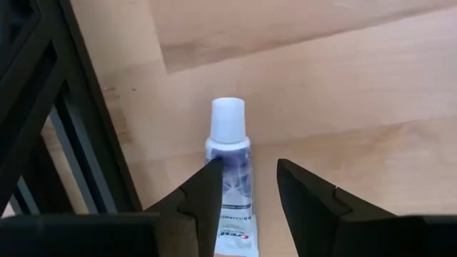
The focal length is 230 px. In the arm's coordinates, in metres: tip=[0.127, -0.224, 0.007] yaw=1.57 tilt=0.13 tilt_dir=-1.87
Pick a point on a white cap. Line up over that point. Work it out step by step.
White cap: at (227, 115)
Spot straight below the gripper: (252, 159)
Gap right in the image ≈ -0.014 m
Gap up in the image ≈ 0.023 m
Image right, in the arm's axes = (cos(yaw), sin(yaw)) = (cos(1.57), sin(1.57)) = (0.001, 1.000)
Image up, in the arm's axes = (-sin(yaw), cos(yaw)) = (-1.000, 0.001)
Move = gap right × image right + gap up × image up = -0.014 × (0.001, 1.000) + 0.023 × (-1.000, 0.001) = (-0.023, -0.014) m
New position = tip + move = (0.127, -0.224) + (-0.023, -0.014) = (0.104, -0.238) m
Length of the move = √((-0.023)² + (-0.014)²) = 0.027 m
Lined up already (within 0.02 m)? 0.027 ≥ 0.02, so no
